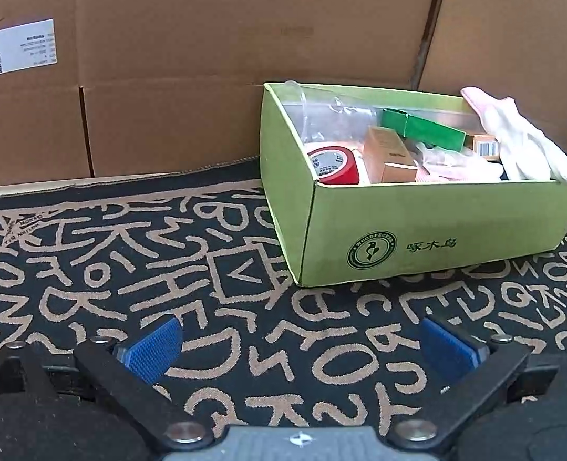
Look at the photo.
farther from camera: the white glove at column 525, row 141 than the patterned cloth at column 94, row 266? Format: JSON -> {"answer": true}
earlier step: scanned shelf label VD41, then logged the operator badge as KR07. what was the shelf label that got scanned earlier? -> the shelf label scanned was VD41.
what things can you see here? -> green box with small items, letter-patterned cloth, cardboard, gripper fingers
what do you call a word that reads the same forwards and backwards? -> a palindrome
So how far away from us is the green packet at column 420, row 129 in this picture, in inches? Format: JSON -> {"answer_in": 12.4}
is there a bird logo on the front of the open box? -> yes, in a round emblem
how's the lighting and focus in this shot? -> it's evenly lit and mostly clear, though a bit soft and grainy.
